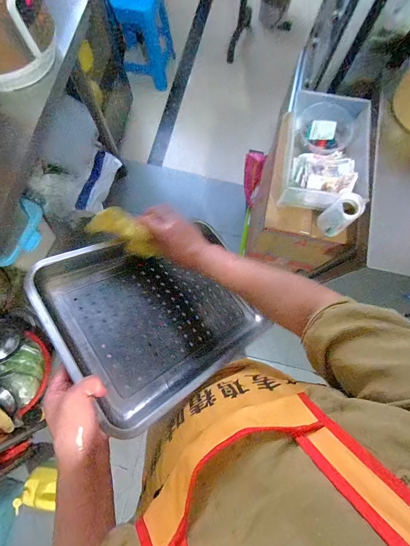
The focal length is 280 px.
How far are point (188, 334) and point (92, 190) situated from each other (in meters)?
1.02

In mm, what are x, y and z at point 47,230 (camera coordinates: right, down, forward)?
(-695, -186, 1215)

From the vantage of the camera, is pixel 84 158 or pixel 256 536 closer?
pixel 256 536

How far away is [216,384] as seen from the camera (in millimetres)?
417

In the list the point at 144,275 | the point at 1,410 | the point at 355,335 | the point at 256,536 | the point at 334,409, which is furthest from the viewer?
the point at 1,410

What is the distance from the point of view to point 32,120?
3.485 feet

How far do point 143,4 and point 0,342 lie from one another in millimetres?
1812

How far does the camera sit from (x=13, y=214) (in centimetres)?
110.4

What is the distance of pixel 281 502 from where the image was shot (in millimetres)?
206

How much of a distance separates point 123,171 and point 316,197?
3.284ft

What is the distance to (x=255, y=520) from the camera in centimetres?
20.4

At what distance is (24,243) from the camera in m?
1.14

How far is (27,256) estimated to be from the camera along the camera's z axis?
1.15 metres

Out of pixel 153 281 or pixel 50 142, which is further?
pixel 50 142

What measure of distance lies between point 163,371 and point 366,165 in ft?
2.25

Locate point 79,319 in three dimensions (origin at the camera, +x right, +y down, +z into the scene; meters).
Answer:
(-0.202, 0.075, 0.445)

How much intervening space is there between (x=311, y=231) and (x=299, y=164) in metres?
0.18

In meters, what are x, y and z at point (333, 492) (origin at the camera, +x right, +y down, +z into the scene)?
(0.090, 0.153, 0.192)

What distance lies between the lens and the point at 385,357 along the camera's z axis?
260 millimetres

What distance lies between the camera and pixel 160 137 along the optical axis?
1935 mm

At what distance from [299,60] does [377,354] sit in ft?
5.23

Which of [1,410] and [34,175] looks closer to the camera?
[1,410]

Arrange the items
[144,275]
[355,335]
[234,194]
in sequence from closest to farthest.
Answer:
[355,335]
[144,275]
[234,194]
